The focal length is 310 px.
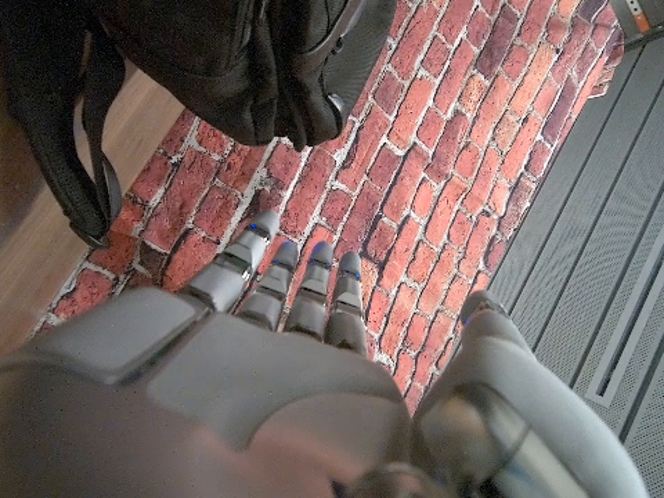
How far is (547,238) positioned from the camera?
1.616m

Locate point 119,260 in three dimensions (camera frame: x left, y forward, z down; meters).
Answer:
(0.389, 0.584, 0.021)

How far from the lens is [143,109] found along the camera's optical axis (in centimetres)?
42.8

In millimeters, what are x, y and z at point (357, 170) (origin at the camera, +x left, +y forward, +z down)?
(-60, 706, -164)

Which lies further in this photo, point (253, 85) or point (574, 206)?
point (574, 206)

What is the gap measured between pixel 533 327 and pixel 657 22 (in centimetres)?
190.0

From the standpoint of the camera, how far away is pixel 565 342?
1.283 metres

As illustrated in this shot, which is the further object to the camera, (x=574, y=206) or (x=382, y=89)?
(x=574, y=206)

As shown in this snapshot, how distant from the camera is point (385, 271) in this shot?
74.4 centimetres

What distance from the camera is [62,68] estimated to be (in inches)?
9.23

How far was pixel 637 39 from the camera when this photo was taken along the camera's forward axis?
1.899m

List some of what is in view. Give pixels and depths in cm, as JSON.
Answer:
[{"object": "backpack", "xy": [242, 56], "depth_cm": 18.7}]

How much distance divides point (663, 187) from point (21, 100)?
1.995m

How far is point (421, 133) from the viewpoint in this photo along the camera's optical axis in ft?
2.487

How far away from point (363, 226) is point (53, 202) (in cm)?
52.6

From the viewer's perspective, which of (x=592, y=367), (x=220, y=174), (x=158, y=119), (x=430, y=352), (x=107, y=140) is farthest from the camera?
(x=592, y=367)

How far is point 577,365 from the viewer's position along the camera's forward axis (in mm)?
1204

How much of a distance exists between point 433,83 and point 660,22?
7.105ft
